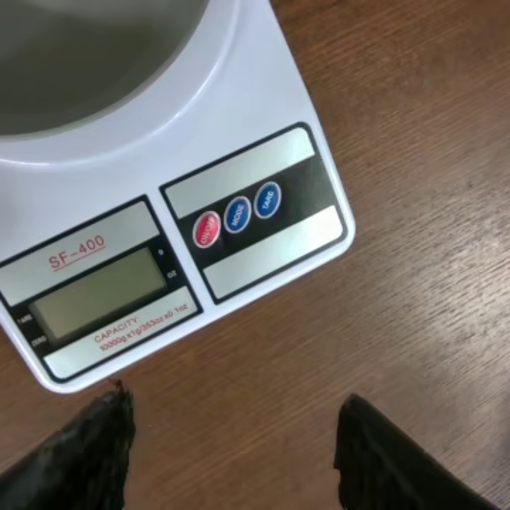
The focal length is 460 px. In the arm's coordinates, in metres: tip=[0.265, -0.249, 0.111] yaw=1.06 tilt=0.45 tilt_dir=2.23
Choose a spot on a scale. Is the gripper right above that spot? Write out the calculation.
Scale: pixel (131, 220)
Going straight down, the gripper lands at: (195, 322)
Error right in the picture ~ -0.027 m
Error up in the picture ~ 0.044 m
Picture right, in the arm's axes = (cos(yaw), sin(yaw)) = (cos(1.06), sin(1.06)) = (0.489, 0.872)
Picture up, in the arm's axes = (-sin(yaw), cos(yaw)) = (-0.872, 0.489)
Move = error right * picture right + error up * picture up = -0.027 * (0.489, 0.872) + 0.044 * (-0.872, 0.489) = (-0.052, -0.002) m
Target = tip + move = (0.265, -0.249) + (-0.052, -0.002) = (0.213, -0.251) m
Distance to move = sqrt((-0.052)**2 + (-0.002)**2) = 0.052 m
Lined up (within 0.02 m)? 0.052 >= 0.02, so no
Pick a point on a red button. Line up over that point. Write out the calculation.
Red button: pixel (206, 231)
Going straight down, the gripper lands at: (195, 322)
Error right in the picture ~ 0.004 m
Error up in the picture ~ 0.039 m
Picture right, in the arm's axes = (cos(yaw), sin(yaw)) = (cos(1.06), sin(1.06)) = (0.489, 0.872)
Picture up, in the arm's axes = (-sin(yaw), cos(yaw)) = (-0.872, 0.489)
Move = error right * picture right + error up * picture up = 0.004 * (0.489, 0.872) + 0.039 * (-0.872, 0.489) = (-0.032, 0.023) m
Target = tip + move = (0.265, -0.249) + (-0.032, 0.023) = (0.233, -0.226) m
Distance to move = sqrt((-0.032)**2 + 0.023**2) = 0.039 m
Lined up before the move (within 0.02 m)? 0.039 >= 0.02, so no
